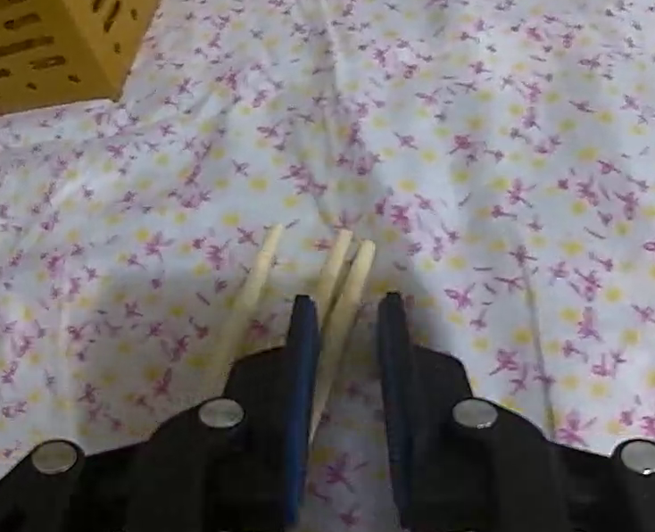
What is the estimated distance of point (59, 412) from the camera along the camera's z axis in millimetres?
142

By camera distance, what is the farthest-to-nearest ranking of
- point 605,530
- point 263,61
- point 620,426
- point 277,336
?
point 263,61, point 277,336, point 620,426, point 605,530

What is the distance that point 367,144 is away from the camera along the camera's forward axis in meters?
0.161

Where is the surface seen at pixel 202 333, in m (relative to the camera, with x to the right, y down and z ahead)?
(-0.034, 0.019, 0.145)

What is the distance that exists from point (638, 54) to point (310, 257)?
130 mm

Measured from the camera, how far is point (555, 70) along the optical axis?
16.0 centimetres

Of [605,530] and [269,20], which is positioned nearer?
[605,530]

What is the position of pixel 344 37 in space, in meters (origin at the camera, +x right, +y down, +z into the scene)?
(0.006, -0.081, 0.185)

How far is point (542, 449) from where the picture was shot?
74 mm

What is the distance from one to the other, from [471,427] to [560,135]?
0.342ft

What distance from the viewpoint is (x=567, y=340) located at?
0.405 feet

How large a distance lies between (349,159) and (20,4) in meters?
0.131

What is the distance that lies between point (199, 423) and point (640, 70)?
16.7 cm

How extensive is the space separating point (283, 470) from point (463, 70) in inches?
5.44

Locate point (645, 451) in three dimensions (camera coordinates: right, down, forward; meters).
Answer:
(0.047, 0.030, 0.070)

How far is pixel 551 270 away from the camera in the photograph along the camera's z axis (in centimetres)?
13.2

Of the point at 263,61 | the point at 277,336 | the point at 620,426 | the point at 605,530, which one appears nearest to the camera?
the point at 605,530

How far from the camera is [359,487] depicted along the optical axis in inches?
4.70

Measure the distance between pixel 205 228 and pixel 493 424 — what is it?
0.106m

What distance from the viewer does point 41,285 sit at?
0.532 feet

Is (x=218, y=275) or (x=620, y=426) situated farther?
(x=218, y=275)

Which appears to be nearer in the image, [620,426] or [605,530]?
[605,530]

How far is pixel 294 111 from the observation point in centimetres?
17.4
